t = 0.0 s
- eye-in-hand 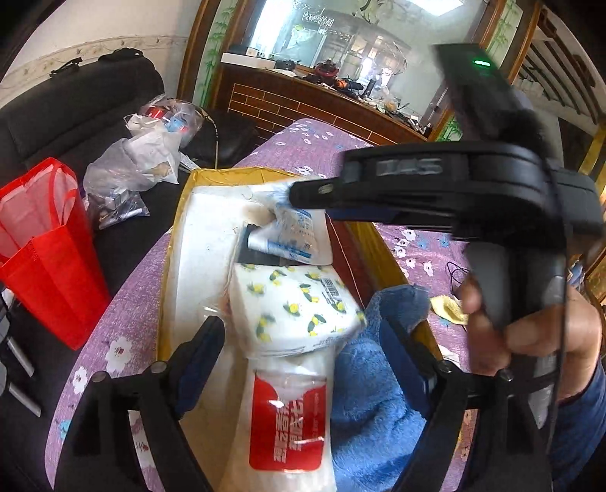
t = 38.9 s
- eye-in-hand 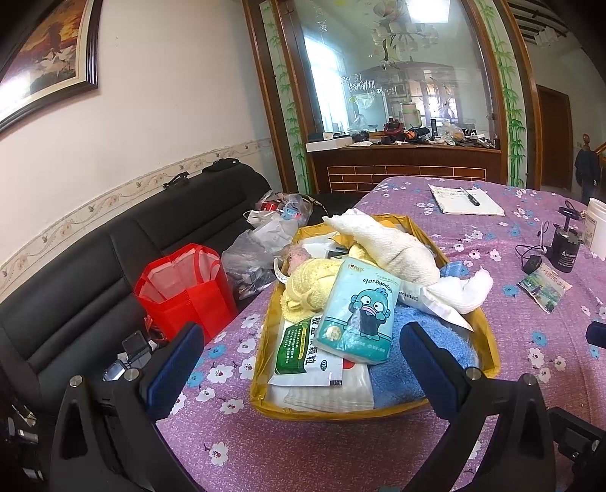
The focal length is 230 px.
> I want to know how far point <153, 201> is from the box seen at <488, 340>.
Approx. 1205 mm
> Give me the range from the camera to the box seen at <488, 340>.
Approx. 129 mm
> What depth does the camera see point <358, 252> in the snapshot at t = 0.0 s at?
Approx. 243 mm
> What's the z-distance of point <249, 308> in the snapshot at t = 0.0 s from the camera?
Approx. 120 mm
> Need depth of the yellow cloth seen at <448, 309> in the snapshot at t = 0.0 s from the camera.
Approx. 252 mm
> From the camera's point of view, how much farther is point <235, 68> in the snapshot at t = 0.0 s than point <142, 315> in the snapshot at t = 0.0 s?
Approx. 782 mm
